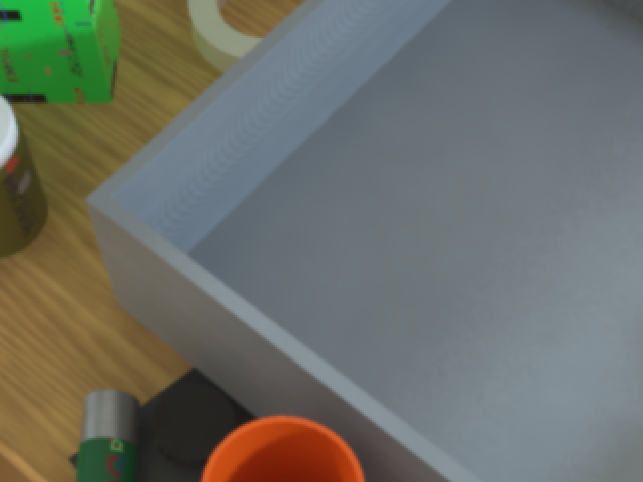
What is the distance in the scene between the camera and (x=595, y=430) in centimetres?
77.7

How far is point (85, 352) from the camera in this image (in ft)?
2.658

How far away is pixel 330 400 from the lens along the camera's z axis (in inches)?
26.63

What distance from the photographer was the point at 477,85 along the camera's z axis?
91.0 centimetres

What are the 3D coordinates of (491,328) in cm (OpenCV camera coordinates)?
(10.1, 5.2, 81.3)

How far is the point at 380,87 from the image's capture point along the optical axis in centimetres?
91.0

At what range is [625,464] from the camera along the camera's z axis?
0.766 m

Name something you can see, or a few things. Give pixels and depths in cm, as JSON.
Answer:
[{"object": "battery", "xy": [107, 450], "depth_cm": 73.9}]

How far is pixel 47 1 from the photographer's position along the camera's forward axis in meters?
0.821

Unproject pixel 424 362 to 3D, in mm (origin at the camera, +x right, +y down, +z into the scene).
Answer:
(61, 72, 801)

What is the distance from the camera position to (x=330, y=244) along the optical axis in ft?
2.774
